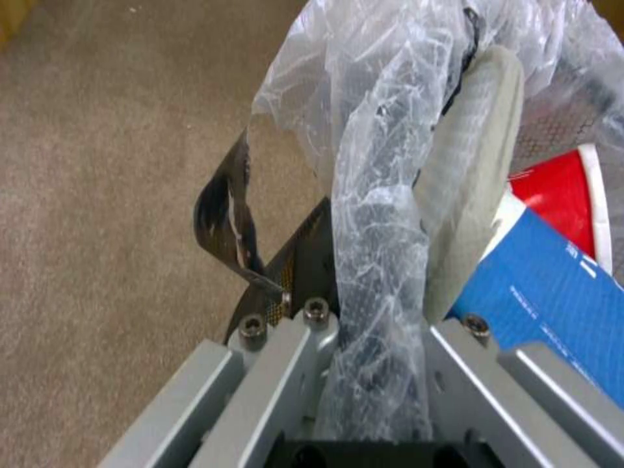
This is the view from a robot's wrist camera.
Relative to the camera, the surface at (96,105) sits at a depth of 560 millimetres.
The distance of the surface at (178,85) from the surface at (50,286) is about 358 millimetres.
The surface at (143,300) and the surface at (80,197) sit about 167 millimetres from each other.
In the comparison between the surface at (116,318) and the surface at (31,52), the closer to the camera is the surface at (116,318).
